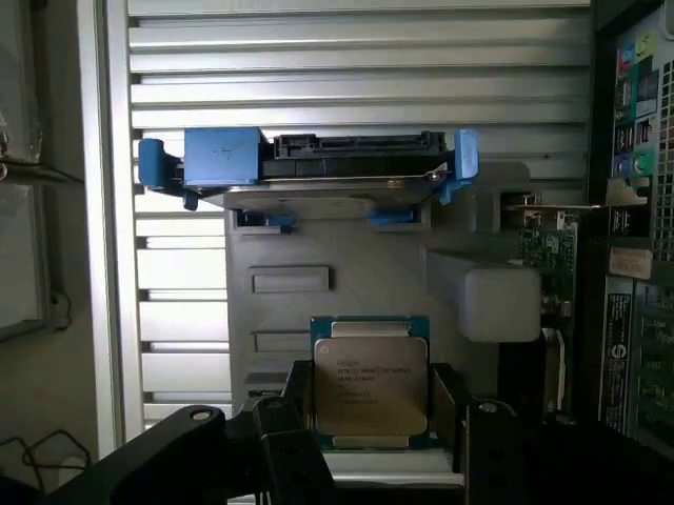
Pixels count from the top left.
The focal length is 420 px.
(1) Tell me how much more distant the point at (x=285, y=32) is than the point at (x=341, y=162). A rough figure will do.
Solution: My estimate is 6 inches.
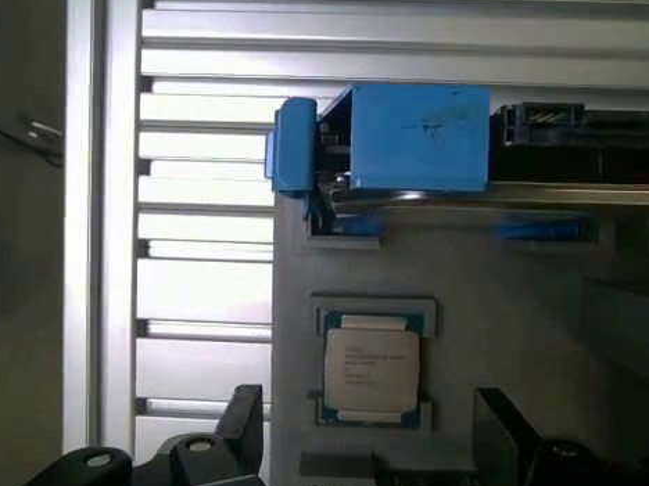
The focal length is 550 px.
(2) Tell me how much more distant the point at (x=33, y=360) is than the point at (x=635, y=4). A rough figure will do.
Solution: My estimate is 34 inches.
